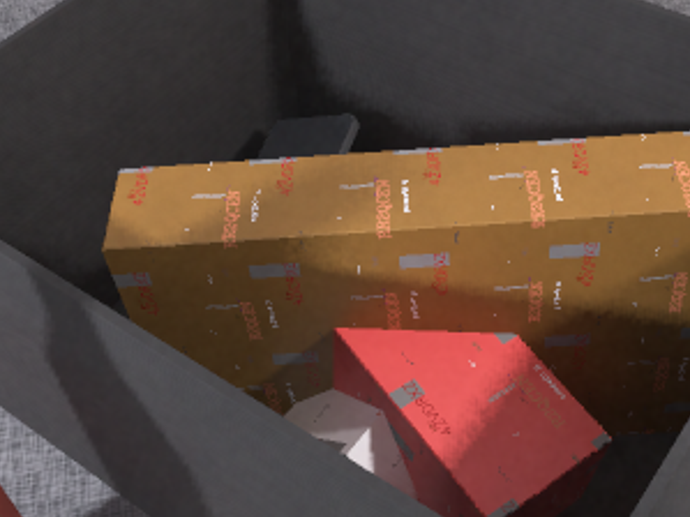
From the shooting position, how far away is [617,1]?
0.529m

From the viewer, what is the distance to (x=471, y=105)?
0.658 meters

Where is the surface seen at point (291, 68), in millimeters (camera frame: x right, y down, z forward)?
(-39, -139, 759)

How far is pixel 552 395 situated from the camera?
1.677 feet

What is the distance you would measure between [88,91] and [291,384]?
0.209 meters

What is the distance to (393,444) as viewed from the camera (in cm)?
52.4

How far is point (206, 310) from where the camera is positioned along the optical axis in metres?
0.518

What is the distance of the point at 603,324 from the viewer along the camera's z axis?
525mm

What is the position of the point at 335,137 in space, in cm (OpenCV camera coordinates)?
(-0.6, -8.1, 69.5)

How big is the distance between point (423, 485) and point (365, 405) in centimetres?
5.0

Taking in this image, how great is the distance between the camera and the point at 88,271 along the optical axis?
0.680 m

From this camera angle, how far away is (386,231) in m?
0.474
